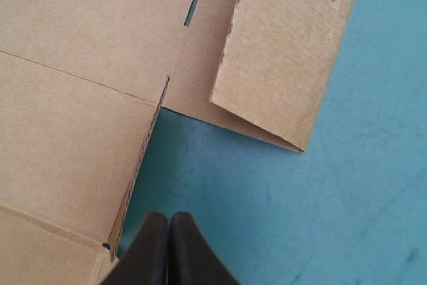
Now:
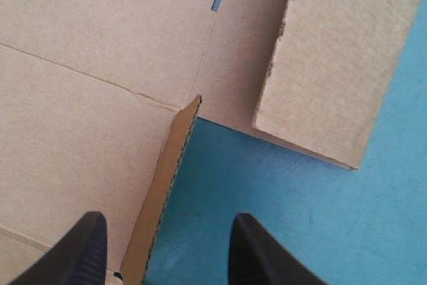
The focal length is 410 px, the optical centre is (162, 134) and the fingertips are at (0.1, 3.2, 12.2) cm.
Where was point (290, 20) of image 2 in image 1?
[236, 22]
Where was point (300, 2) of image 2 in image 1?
[244, 9]
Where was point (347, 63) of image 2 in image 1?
[286, 59]
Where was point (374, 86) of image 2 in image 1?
[312, 81]
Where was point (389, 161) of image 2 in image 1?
[330, 145]
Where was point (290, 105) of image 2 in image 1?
[239, 87]
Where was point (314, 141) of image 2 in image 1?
[261, 119]
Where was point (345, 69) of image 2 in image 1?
[285, 64]
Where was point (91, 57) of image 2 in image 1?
[87, 65]
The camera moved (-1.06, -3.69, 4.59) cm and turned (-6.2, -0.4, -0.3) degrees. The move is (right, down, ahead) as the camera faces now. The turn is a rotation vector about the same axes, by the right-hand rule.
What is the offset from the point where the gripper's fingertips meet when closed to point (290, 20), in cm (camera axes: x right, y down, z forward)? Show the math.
In image 1: (236, 22)
Lens distortion: small
With the camera's turn undone = (236, 22) rotated by (6.2, 0.4, 0.3) degrees = (242, -27)
Shift in x = 242 - 290 = -48 px
Pixels from centre = 242 - 162 = 80 px
Depth = (focal length · move right - pixels from centre · move ahead) / shift = (410 · (-1.06) - 80 · 4.59) / (-48) = (-434.6 - 367.2) / (-48) = -801.8 / (-48) = 16.7 cm
Right of the camera = (x - centre x) · depth / focal length = (290 - 162) · 16.7 / 410 = 5.2 cm
Down from the camera = (y - centre y) · depth / focal length = (20 - 134) · 16.7 / 410 = -4.6 cm
Offset = (right, down, depth) - fingertips = (5.2, -4.6, 16.7) - (0.1, 3.2, 12.2) = (5.1, -7.8, 4.5) cm
Between the fingers? no
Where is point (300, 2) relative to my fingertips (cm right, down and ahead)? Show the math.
In image 1: (244, 9)
Lens distortion: small
With the camera's turn undone = (244, 9) rotated by (6.2, 0.4, 0.3) degrees = (251, -41)
Shift in x = 251 - 300 = -49 px
Pixels from centre = 251 - 162 = 89 px
Depth = (focal length · move right - pixels from centre · move ahead) / shift = (410 · (-1.06) - 89 · 4.59) / (-49) = (-434.6 - 408.51) / (-49) = -843.11 / (-49) = 17.2 cm
Right of the camera = (x - centre x) · depth / focal length = (300 - 162) · 17.2 / 410 = 5.8 cm
Down from the camera = (y - centre y) · depth / focal length = (2 - 134) · 17.2 / 410 = -5.5 cm
Offset = (right, down, depth) - fingertips = (5.8, -5.5, 17.2) - (0.1, 3.2, 12.2) = (5.7, -8.7, 5.0) cm
Between the fingers? no
